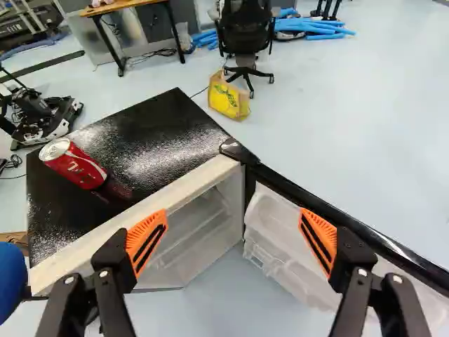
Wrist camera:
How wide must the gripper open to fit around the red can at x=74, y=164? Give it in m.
0.059 metres

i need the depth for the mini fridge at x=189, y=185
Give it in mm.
348 millimetres

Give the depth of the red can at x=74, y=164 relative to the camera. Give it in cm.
30.2 centimetres

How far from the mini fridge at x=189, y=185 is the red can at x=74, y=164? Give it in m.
0.211 metres

